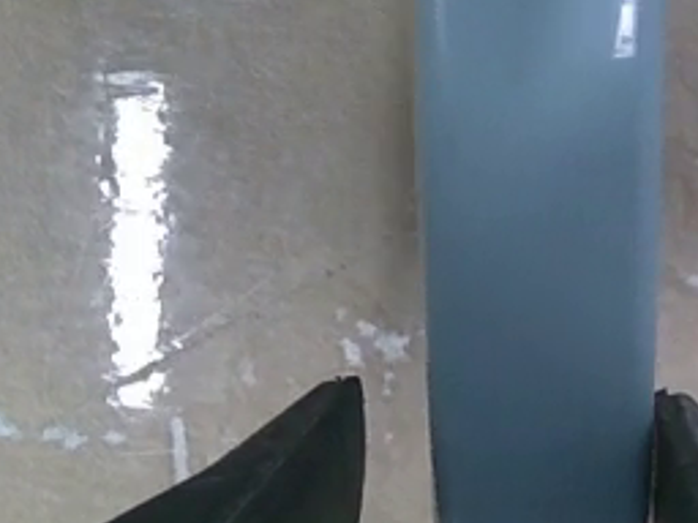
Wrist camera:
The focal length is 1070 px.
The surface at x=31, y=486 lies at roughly 20 centimetres from the camera.
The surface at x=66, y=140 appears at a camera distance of 17 centimetres.
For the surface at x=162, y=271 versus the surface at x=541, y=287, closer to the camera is the surface at x=541, y=287.
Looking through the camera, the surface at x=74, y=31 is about 16 centimetres away.
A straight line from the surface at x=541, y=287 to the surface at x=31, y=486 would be 11 centimetres long.
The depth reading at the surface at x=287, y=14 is 16 centimetres.
